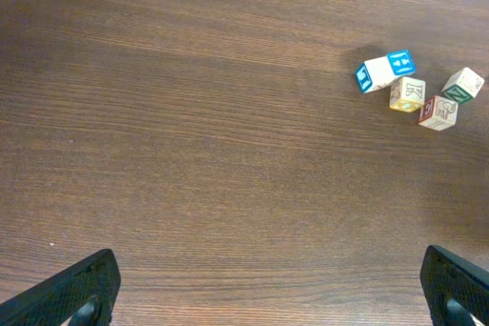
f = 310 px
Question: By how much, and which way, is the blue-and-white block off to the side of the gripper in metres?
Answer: 0.130 meters to the right or so.

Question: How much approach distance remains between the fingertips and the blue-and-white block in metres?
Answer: 0.308 meters or so.

